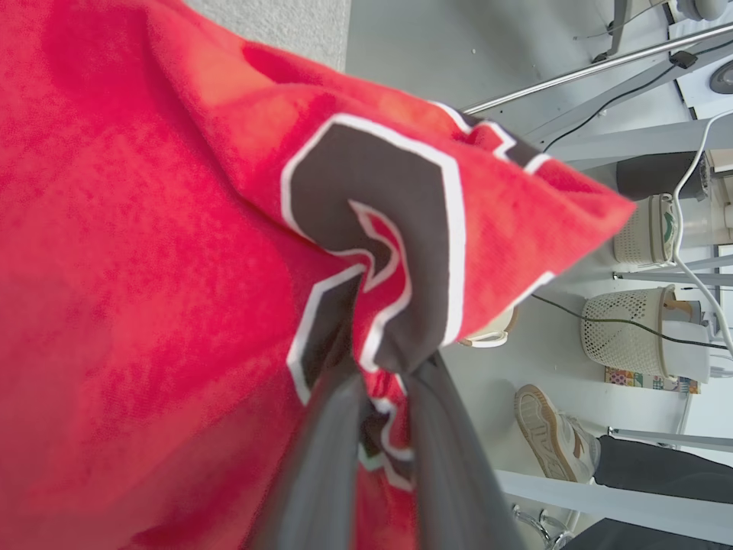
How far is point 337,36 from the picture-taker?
8.76 inches

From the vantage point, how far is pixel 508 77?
3.990ft

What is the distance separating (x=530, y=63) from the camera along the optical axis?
131.9 cm

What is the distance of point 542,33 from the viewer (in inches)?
54.68

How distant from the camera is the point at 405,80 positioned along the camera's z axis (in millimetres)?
889

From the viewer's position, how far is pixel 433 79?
960 millimetres

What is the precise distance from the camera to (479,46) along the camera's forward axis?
111.0 centimetres
